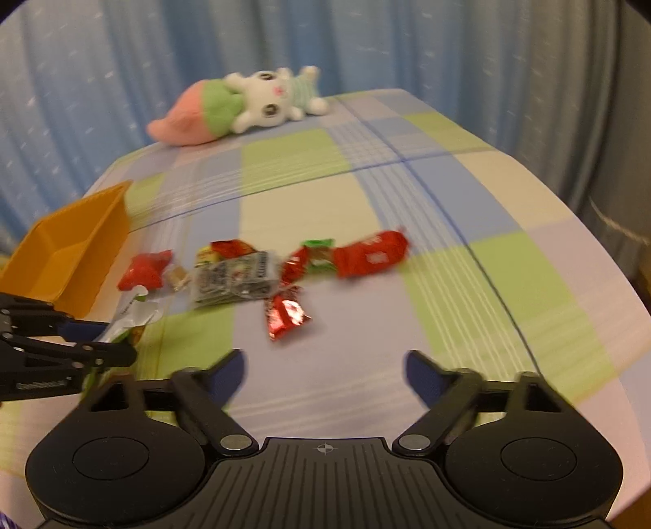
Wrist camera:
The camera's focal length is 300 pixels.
<question>Does the camera see point (396, 317) at a greater distance than point (560, 170)?</question>
<answer>no</answer>
<question>Which is more close to camera, point (309, 370) or point (395, 272)?</question>
<answer>point (309, 370)</answer>
<question>Where along the depth axis is point (444, 306), counting from the camera (centimeters)?</question>
<answer>approx. 22.9 centimetres</answer>
<question>Determine whether point (457, 78) is positioned farther from the camera than point (532, 165).</question>
<answer>no</answer>
<question>Please determine how far apart point (444, 306) and point (309, 370) are. Give it in centimeters.</question>
<answer>approx. 11.6 centimetres</answer>
<question>How far is point (457, 78) to point (532, 165) (centimeters)?</question>
<answer>approx. 54.2 centimetres</answer>
